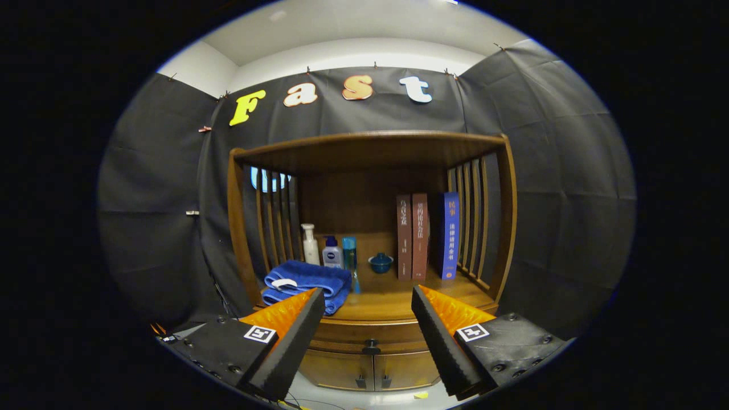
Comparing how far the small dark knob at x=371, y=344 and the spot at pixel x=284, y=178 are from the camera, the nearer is the small dark knob at x=371, y=344.
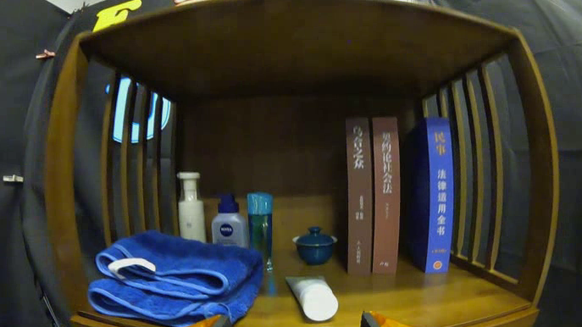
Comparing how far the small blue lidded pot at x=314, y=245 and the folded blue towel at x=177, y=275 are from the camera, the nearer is the folded blue towel.
